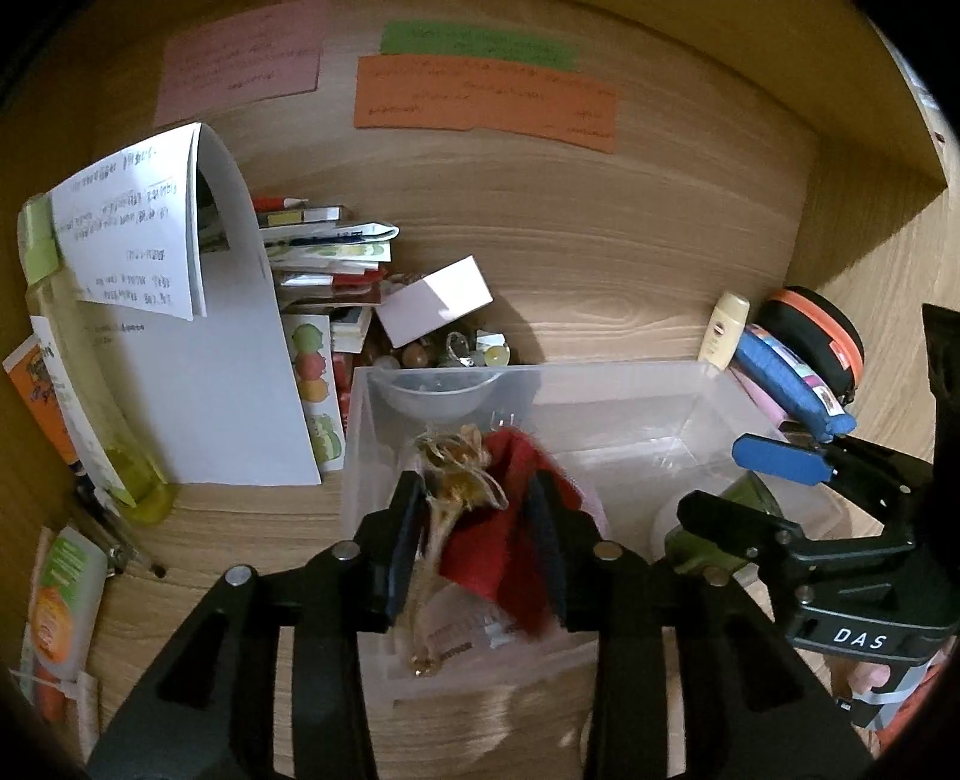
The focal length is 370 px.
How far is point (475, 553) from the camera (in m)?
0.104
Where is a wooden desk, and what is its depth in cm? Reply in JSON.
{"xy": [240, 528], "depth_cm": 18.1}
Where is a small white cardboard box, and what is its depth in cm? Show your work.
Pixel: (435, 300)
Edges: (383, 326), (483, 277)
Span in the image = sqrt((483 - 383)^2 + (326 - 277)^2) = 111 px
True span ≈ 7.1 cm
Depth = focal length * true span / span in the image = 370 * 7.1 / 111 = 23.7 cm
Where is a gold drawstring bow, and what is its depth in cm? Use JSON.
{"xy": [460, 487], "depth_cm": 11.2}
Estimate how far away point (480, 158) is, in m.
0.240
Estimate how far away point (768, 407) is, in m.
0.306
